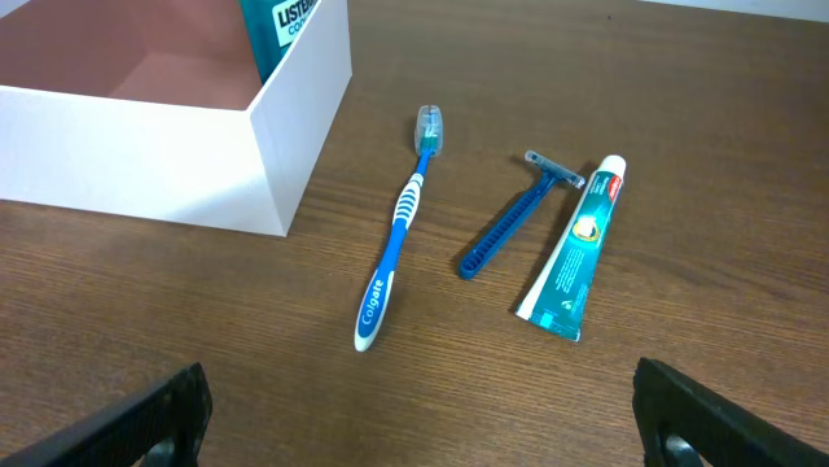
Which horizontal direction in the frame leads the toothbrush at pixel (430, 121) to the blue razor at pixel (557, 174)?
right
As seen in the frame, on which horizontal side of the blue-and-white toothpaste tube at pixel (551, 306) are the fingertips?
left
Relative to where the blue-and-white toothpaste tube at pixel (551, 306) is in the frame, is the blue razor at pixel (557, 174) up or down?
up
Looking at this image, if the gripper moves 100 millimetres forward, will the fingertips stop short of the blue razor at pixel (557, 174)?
yes
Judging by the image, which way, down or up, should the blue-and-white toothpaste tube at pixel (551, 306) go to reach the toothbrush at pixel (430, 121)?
up
